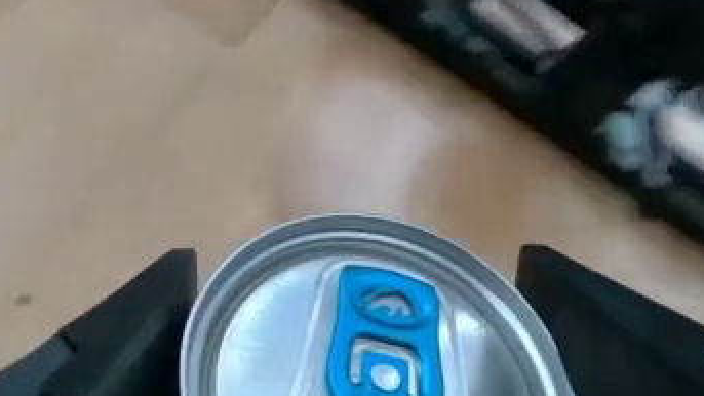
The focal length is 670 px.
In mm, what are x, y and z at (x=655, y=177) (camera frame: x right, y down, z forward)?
(201, -14, 460)

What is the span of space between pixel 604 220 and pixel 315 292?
0.388m

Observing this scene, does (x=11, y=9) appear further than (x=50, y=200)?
Yes

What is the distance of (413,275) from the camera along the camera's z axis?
9.5 centimetres

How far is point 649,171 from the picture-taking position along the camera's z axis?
0.458m

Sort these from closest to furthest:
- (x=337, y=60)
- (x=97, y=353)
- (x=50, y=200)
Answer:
(x=97, y=353) < (x=50, y=200) < (x=337, y=60)

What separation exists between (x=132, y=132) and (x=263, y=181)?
0.212 ft

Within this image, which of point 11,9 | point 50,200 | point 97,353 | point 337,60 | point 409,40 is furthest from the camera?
point 409,40

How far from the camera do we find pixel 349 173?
34.8 centimetres

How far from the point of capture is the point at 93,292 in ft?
0.793

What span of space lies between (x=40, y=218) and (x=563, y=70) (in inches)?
13.28

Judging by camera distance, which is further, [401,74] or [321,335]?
[401,74]

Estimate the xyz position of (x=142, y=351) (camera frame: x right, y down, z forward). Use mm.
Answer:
(-23, 17, 73)

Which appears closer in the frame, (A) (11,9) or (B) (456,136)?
(A) (11,9)

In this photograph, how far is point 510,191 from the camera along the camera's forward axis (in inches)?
16.09

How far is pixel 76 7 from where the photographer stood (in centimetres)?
32.2

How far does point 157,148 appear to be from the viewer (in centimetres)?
29.5

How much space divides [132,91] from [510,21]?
0.283 m

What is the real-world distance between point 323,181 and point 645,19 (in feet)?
0.730

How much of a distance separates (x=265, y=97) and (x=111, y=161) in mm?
99

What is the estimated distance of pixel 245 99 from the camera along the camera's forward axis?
34.2 cm

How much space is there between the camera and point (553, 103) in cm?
45.1

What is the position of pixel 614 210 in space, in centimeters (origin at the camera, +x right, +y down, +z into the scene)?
(17.1, 0.8, 45.2)
